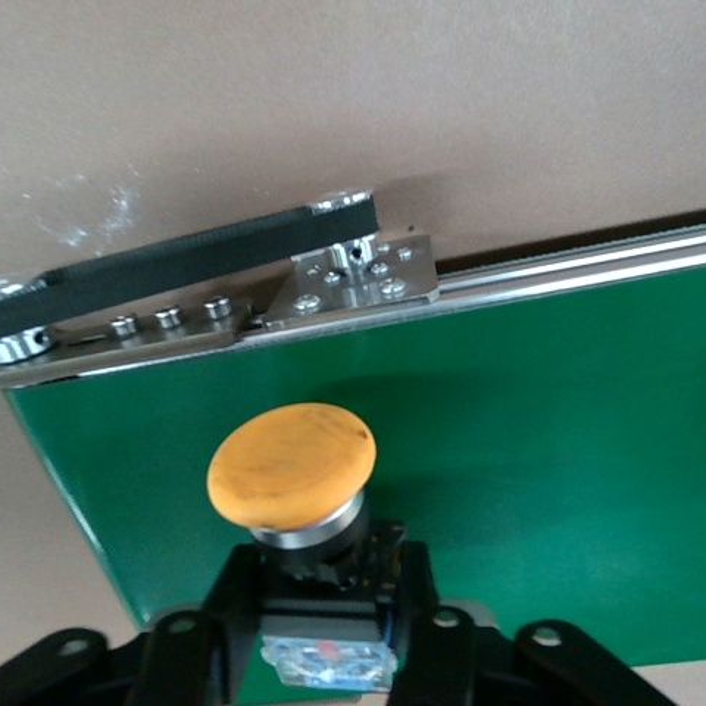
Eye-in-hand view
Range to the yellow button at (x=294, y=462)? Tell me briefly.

In camera coordinates, the yellow button at (x=294, y=462) has a depth of 12.6 cm.

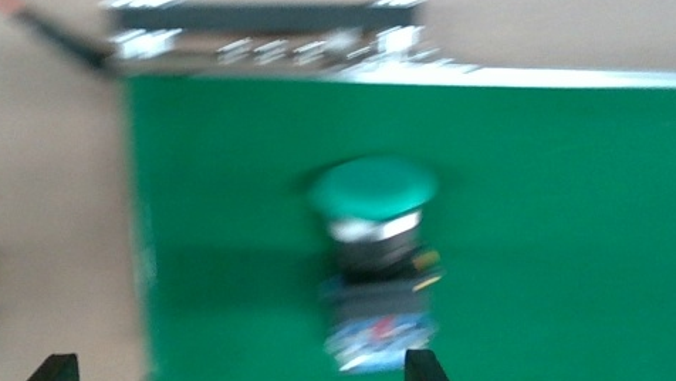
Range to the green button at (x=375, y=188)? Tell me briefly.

In camera coordinates, the green button at (x=375, y=188) has a depth of 21.2 cm.

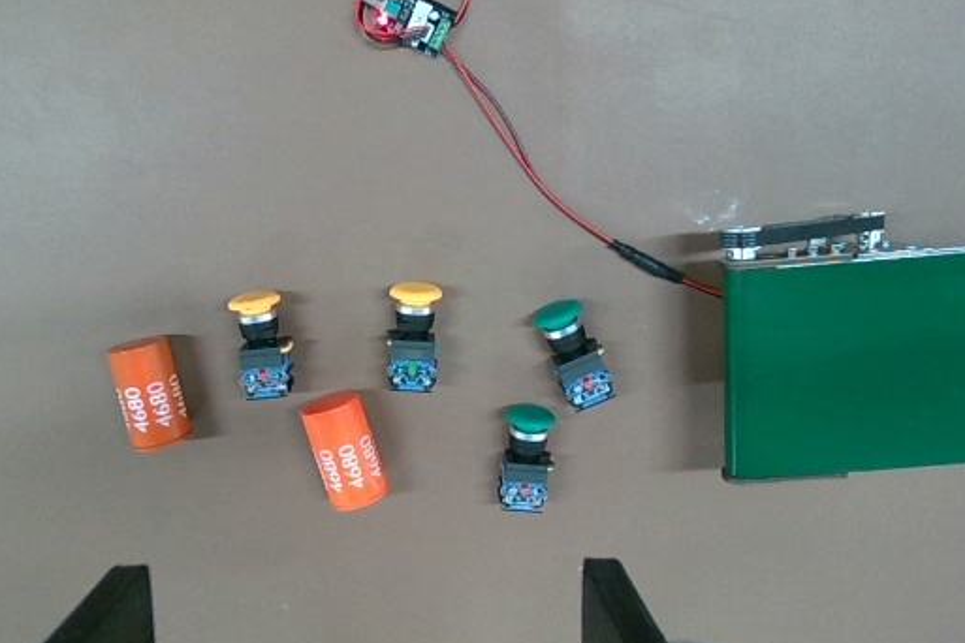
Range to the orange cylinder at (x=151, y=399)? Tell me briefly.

In camera coordinates, the orange cylinder at (x=151, y=399) has a depth of 54.2 cm.

